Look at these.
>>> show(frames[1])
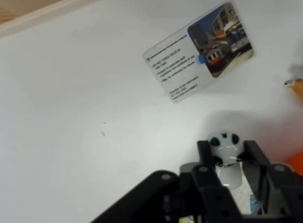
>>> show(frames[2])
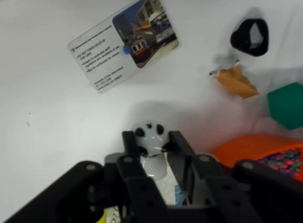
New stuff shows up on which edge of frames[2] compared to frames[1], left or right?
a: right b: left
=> a
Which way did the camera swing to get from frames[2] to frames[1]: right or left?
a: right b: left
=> b
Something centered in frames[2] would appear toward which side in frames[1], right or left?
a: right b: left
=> a
